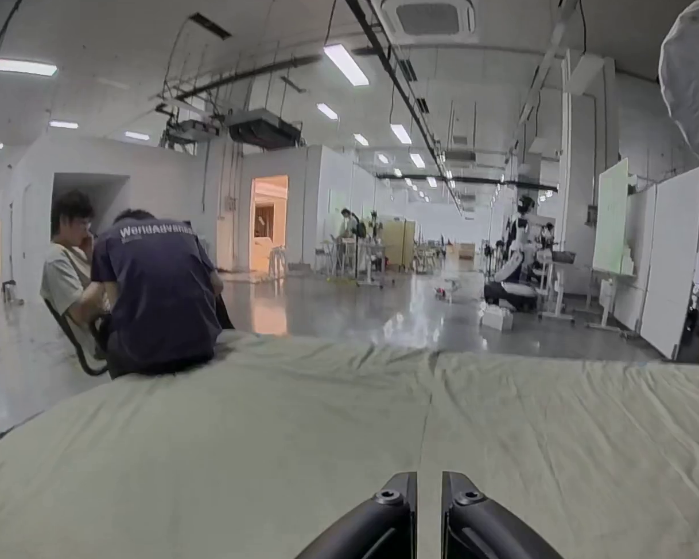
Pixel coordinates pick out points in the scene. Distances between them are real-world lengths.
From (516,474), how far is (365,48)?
5139mm

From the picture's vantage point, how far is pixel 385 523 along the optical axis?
6.7 cm

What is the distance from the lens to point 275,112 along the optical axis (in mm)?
6727

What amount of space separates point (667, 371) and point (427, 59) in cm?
681.8

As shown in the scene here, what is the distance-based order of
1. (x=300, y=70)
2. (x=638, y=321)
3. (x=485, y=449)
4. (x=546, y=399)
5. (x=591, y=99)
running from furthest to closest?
1. (x=300, y=70)
2. (x=591, y=99)
3. (x=638, y=321)
4. (x=546, y=399)
5. (x=485, y=449)

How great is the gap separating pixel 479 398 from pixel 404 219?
21.355ft

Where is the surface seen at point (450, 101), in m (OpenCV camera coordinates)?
(1.978, -4.058, 6.447)

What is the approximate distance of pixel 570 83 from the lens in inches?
137.35

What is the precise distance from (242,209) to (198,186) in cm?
119.8

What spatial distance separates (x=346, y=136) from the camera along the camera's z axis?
7.506m

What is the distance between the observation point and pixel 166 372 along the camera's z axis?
0.843 m

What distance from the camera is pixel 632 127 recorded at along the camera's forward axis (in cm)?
428.9

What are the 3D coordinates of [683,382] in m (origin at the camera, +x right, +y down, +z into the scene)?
(1.013, 0.280, 0.594)

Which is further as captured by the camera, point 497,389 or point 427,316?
point 427,316

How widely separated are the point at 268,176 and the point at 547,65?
598.4cm

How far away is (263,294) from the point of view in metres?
5.040

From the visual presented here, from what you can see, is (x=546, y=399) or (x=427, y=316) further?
(x=427, y=316)

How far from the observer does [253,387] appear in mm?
747

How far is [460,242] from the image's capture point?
659.0 cm

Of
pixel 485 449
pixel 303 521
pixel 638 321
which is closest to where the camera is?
pixel 303 521

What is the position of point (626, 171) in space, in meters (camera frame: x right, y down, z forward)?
(3.075, -1.452, 2.747)

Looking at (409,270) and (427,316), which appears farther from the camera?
(409,270)

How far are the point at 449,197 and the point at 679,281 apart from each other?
17.330 feet
